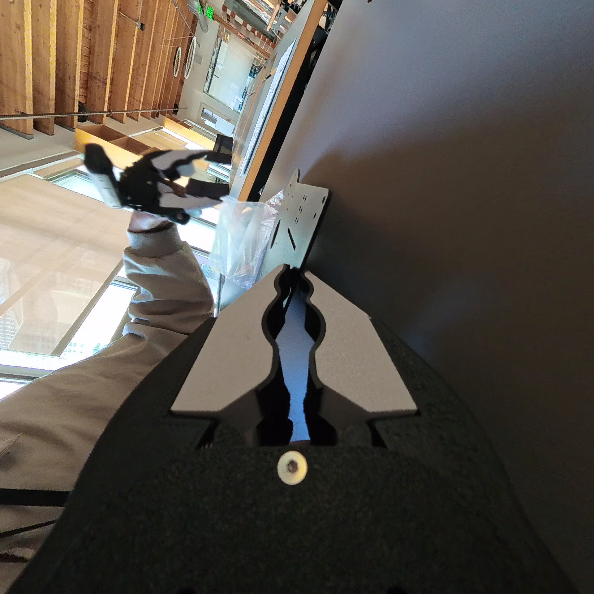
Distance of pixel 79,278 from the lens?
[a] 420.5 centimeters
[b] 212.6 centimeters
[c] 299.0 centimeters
b
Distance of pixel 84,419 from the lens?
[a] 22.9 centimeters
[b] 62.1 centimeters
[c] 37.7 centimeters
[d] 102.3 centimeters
c
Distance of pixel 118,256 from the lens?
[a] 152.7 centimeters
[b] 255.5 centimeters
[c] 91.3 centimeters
b
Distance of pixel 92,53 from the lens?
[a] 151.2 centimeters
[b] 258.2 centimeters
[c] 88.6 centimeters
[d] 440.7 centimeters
d
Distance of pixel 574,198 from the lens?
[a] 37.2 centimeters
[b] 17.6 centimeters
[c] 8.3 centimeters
c
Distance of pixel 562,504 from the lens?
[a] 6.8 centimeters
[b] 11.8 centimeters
a
